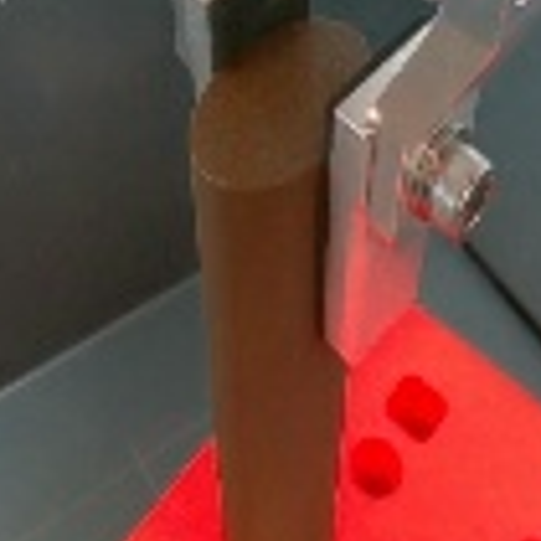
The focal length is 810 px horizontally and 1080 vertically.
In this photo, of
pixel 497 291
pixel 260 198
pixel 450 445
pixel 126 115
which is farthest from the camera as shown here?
pixel 497 291

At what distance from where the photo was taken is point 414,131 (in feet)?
0.37

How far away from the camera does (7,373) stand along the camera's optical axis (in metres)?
0.33

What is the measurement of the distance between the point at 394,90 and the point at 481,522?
17.0 centimetres

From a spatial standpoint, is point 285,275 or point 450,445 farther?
point 450,445

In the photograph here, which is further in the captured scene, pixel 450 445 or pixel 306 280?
pixel 450 445

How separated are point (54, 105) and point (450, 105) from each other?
227mm

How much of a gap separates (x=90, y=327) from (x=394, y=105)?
25.5 cm

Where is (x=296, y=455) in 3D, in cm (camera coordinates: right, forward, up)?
(0.5, 16.1, -2.8)

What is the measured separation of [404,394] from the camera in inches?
11.31

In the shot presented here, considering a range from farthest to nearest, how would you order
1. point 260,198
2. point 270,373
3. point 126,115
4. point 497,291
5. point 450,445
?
point 497,291 → point 126,115 → point 450,445 → point 270,373 → point 260,198

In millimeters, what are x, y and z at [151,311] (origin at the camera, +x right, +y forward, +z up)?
(-53, 360, -14)

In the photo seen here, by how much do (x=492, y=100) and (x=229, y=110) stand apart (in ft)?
0.95

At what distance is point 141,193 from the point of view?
344mm

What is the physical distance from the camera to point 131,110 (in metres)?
0.33

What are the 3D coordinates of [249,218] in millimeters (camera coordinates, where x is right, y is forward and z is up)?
(-3, 122, 6)

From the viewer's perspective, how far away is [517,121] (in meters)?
0.38

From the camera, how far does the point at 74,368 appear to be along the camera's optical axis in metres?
0.34

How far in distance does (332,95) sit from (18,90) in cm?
20.7

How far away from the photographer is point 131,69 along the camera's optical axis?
32.4cm

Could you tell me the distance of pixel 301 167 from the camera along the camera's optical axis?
0.392ft

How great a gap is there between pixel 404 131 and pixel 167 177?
9.60 inches

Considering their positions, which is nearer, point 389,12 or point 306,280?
point 306,280
